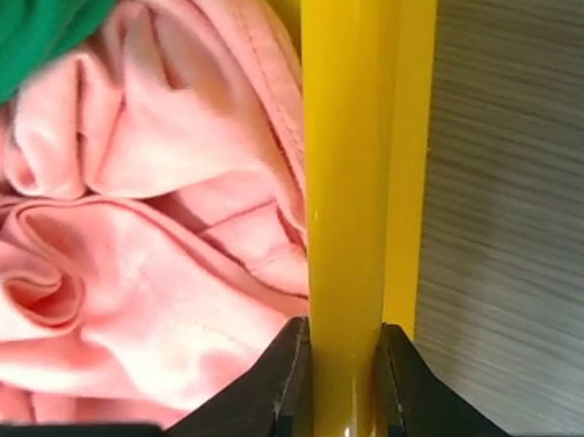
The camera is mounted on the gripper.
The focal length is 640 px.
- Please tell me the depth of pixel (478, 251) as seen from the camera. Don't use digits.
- sixteen centimetres
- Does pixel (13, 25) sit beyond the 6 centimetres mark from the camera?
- yes
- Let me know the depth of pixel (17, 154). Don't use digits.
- eighteen centimetres
